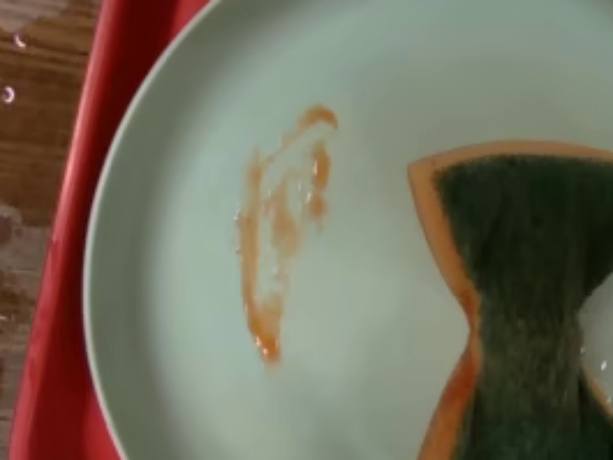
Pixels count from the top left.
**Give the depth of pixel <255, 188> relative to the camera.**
About 193 millimeters

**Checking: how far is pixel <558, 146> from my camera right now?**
About 196 millimeters

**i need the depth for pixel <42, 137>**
About 193 millimeters

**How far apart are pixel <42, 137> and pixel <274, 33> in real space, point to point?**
About 62 millimeters

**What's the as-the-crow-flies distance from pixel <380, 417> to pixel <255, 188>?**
About 68 millimeters

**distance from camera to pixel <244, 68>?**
About 190 millimeters

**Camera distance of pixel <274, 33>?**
About 189 millimeters

